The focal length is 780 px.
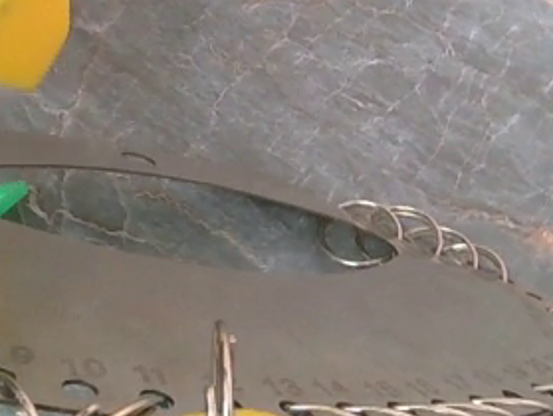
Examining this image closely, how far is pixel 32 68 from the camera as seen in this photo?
135 millimetres

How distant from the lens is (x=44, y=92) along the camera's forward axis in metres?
0.231

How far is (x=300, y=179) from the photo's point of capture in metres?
0.229

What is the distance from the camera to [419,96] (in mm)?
253

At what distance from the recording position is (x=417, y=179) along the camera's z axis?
0.772 feet

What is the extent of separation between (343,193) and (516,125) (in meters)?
0.066

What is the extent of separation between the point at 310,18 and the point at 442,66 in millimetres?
48

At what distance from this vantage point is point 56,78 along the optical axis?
23.4 cm

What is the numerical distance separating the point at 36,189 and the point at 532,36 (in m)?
0.179

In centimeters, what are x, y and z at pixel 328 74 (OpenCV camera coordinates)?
(1.7, -4.4, 25.2)

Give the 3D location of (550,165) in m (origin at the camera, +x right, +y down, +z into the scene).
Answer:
(0.085, -0.014, 0.246)

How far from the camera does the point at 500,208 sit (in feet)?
0.768

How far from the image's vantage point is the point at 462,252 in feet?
0.736

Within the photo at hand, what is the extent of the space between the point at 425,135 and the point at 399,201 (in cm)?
2.7

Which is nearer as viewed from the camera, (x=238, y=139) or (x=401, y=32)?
(x=238, y=139)

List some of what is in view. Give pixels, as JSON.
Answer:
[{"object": "keyring", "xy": [185, 286]}]

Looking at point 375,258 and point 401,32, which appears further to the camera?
point 401,32

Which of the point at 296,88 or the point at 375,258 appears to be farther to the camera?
the point at 296,88
